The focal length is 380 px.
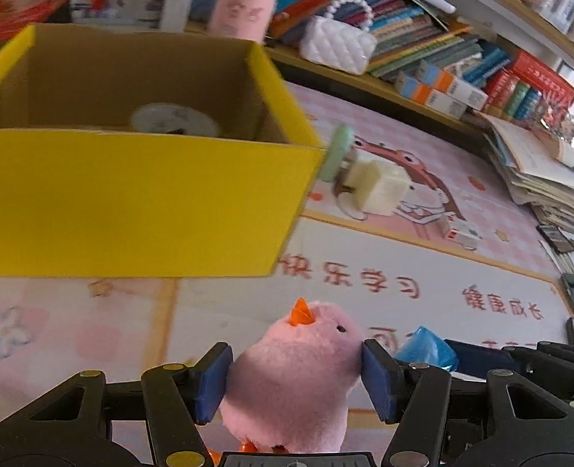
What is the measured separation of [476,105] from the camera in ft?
2.22

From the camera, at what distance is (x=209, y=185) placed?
0.698 feet

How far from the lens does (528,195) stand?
1.882ft

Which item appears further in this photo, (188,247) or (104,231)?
(188,247)

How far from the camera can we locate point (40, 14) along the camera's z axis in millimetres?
448

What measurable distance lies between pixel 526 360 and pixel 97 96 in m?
0.42

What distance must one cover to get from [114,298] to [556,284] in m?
0.56

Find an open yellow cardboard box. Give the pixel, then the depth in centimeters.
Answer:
[119, 200], 20.2 centimeters

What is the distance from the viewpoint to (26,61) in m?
0.27

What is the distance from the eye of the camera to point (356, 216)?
0.40 m

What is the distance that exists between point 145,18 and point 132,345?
2.397 feet

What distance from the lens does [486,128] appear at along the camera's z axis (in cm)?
70.7

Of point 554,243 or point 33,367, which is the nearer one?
point 33,367

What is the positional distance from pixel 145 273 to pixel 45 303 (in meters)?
0.07

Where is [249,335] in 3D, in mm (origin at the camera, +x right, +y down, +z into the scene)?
(-26, 69, 252)

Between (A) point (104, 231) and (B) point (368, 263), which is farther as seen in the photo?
(B) point (368, 263)

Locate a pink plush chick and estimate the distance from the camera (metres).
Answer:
[298,384], 0.121 metres

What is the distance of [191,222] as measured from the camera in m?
0.23

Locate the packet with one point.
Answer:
(426, 349)

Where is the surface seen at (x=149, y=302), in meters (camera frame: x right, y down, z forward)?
(-0.093, 0.046, 0.244)
